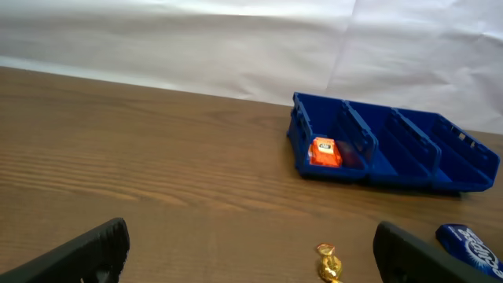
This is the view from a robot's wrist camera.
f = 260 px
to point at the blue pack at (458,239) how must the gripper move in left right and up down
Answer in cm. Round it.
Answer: 25 cm to the right and 17 cm down to line up with the blue pack at (458,239).
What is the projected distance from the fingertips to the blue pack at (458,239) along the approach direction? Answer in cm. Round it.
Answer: Close to 16 cm.
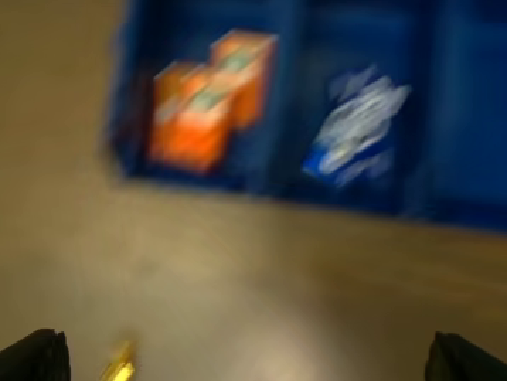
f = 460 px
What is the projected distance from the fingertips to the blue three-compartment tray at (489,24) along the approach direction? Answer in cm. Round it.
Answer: Close to 27 cm.
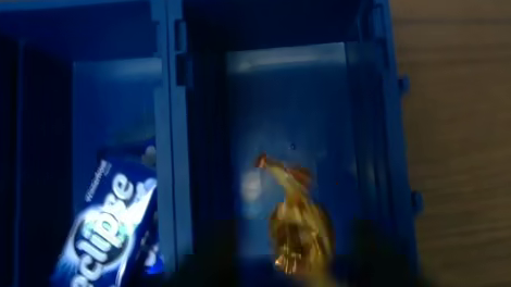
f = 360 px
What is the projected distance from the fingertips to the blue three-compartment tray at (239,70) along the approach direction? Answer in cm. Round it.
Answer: Close to 15 cm.
